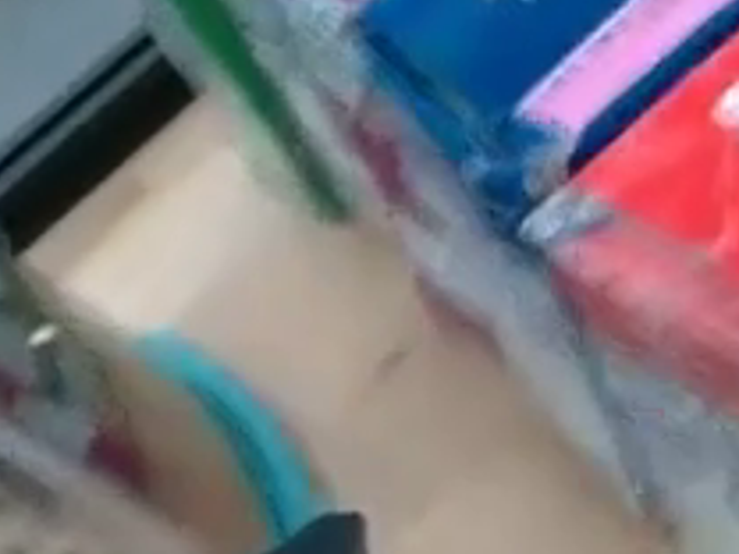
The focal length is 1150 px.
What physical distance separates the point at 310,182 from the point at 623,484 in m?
0.120

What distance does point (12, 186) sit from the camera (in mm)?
345

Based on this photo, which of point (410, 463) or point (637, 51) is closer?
point (637, 51)

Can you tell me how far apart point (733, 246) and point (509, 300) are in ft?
0.210

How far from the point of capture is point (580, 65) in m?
0.143

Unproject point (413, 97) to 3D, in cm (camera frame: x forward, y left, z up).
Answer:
(15.2, -0.6, 2.3)

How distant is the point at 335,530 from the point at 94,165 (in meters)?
0.272

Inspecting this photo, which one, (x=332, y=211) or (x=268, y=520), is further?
(x=332, y=211)

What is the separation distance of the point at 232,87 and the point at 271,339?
65mm

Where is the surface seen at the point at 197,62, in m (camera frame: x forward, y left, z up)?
(0.280, 0.040, 0.050)

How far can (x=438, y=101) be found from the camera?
0.150 metres

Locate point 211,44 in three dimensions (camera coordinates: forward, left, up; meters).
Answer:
(0.260, 0.034, 0.051)

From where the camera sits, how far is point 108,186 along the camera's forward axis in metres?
0.354

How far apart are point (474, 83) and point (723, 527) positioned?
0.080 meters

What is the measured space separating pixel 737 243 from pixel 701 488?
5.7cm

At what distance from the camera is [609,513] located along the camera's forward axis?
23.2cm

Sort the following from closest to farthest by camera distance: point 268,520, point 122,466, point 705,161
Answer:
point 705,161, point 122,466, point 268,520

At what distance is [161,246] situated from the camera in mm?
331

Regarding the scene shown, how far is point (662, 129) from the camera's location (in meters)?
0.132

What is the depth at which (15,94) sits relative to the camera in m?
1.906

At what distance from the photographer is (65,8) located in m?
1.991

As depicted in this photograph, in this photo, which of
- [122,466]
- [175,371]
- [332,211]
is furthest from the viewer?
[332,211]

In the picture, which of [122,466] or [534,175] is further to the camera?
[122,466]
